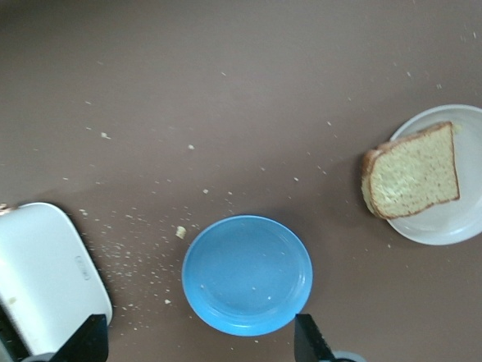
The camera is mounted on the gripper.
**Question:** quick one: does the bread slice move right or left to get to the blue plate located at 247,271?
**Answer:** Left.

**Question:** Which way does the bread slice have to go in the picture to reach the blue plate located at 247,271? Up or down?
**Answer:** Down.

